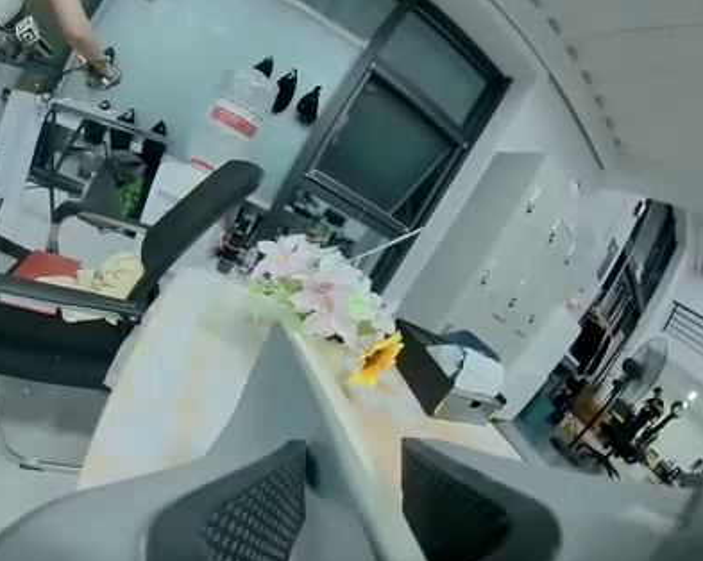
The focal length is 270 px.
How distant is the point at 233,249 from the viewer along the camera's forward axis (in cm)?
146.9

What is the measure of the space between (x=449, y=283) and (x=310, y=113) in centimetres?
130.8

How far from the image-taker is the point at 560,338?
1795 mm

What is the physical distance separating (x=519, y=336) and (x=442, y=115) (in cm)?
162.5

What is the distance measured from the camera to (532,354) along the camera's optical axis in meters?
1.759

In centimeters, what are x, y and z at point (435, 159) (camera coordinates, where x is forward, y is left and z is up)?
(192.5, -62.4, 91.8)

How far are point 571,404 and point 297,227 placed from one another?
4.023m

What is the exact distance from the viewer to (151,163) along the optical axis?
1.351 meters

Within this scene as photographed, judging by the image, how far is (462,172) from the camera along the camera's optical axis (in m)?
1.810

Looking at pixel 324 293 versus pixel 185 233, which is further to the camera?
pixel 185 233

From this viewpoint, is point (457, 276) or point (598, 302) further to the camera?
point (598, 302)

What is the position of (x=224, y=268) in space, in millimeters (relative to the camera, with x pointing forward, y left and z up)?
(1490, 732, 76)

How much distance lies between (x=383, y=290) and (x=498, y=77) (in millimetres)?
1975

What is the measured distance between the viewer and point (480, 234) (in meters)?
1.426

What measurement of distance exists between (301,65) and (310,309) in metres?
1.795

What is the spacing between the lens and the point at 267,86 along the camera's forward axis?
0.982 m

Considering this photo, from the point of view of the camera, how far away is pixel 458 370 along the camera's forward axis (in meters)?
0.471

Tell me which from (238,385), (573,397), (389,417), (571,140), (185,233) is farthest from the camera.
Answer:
(573,397)

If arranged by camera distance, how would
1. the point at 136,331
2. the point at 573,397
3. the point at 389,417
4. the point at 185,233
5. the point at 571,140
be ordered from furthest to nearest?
the point at 573,397 > the point at 571,140 > the point at 185,233 > the point at 136,331 > the point at 389,417

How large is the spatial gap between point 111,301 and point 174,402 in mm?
332

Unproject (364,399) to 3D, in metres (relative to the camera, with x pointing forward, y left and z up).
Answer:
(0.401, -0.019, -0.188)

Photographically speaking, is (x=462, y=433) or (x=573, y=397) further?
(x=573, y=397)

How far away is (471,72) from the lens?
1.795m
